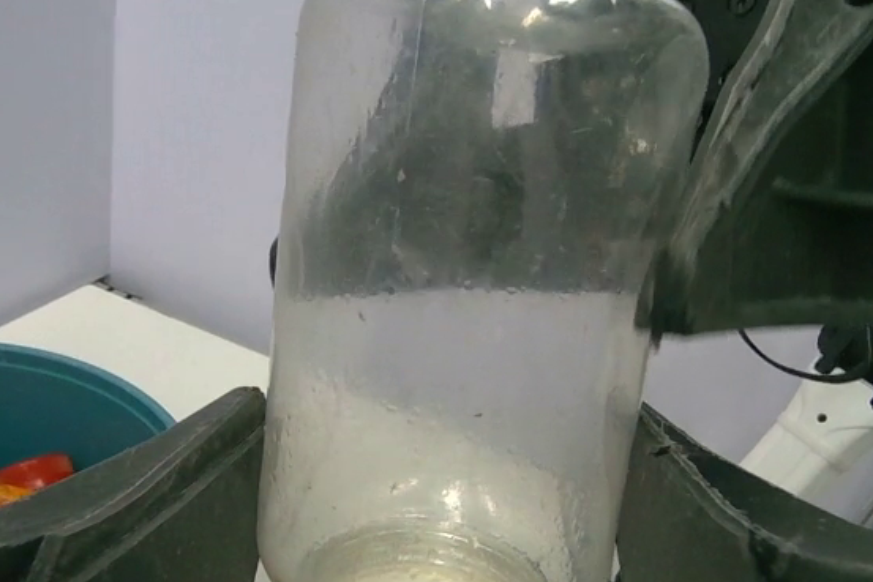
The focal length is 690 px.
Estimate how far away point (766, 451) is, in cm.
51.0
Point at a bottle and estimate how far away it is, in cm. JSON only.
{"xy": [499, 85], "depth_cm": 9.2}
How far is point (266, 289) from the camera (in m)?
0.91
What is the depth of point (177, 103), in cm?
83.1
